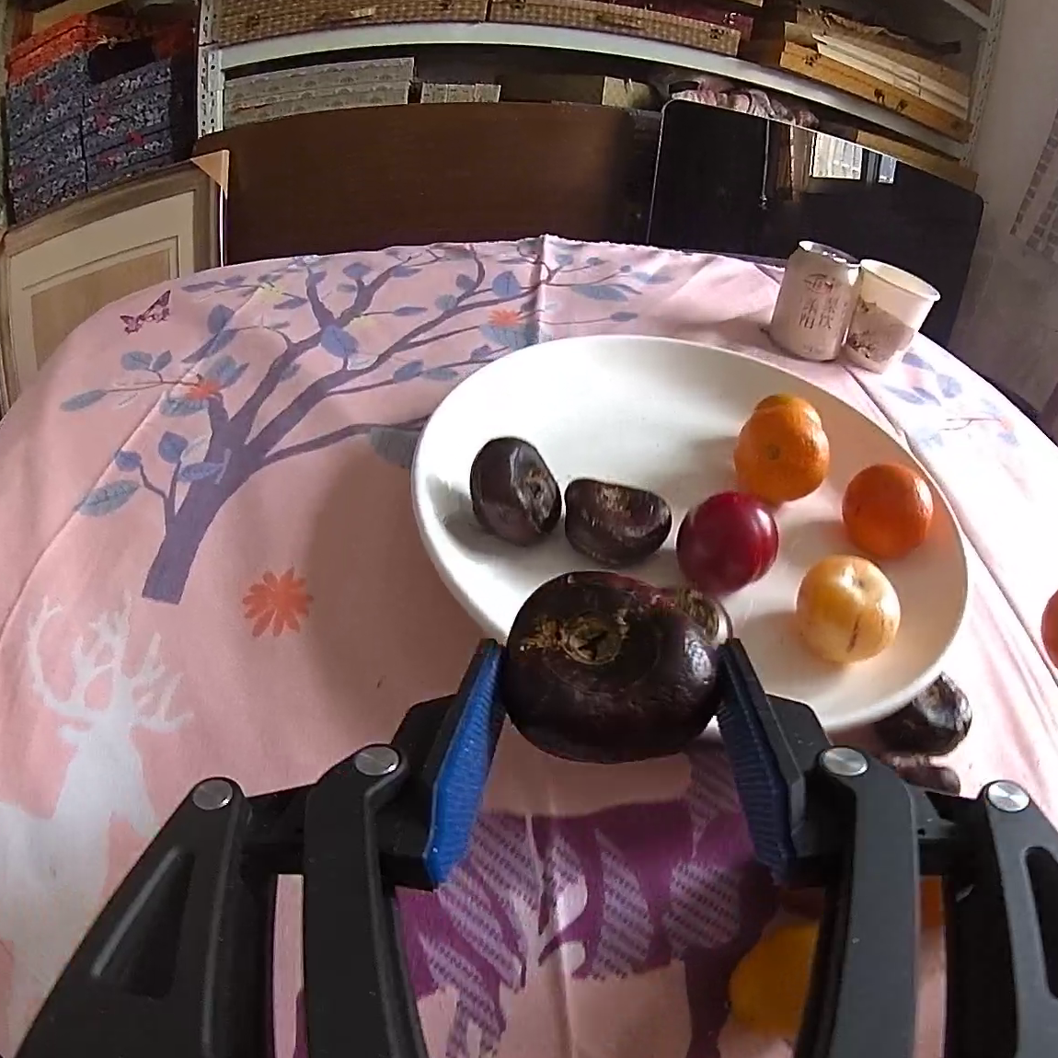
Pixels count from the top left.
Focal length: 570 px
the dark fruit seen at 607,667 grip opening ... 0.043 m
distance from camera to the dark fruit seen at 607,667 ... 0.108 m
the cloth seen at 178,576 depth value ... 0.196 m
